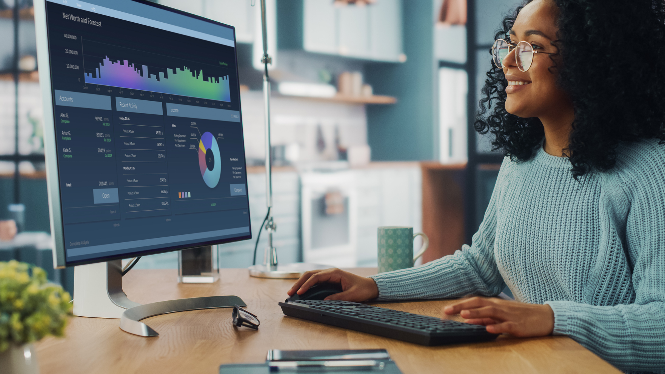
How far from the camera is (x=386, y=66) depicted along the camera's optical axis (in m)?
6.85

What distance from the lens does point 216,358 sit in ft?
2.62

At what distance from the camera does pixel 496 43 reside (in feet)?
4.30

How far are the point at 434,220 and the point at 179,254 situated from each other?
4.16 metres

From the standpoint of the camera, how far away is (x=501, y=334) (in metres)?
0.91

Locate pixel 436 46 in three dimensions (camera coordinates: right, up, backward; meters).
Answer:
(1.08, 1.46, -6.68)

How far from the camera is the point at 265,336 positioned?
917mm

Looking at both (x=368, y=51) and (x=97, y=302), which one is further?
(x=368, y=51)

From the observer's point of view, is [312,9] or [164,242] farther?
[312,9]

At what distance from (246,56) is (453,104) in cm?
267

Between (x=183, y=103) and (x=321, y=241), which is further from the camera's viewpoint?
(x=321, y=241)

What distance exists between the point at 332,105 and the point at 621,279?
18.0ft

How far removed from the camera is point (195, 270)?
4.53 ft

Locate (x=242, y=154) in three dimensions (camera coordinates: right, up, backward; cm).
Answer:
(-18, 6, -125)

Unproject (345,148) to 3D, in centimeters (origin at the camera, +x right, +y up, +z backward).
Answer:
(13, 38, -628)

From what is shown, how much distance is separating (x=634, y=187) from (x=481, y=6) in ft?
8.56

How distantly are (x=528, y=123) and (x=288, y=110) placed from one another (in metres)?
4.59

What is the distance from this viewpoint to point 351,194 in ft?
18.3

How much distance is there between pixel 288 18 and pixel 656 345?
5.09 meters

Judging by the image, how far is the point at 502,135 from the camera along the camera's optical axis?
1.44 meters

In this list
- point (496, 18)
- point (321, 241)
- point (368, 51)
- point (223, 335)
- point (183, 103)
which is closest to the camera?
point (223, 335)

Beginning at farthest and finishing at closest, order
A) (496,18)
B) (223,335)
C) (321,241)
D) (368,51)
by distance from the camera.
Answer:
(368,51) > (321,241) > (496,18) > (223,335)

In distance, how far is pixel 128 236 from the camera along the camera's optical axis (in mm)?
952
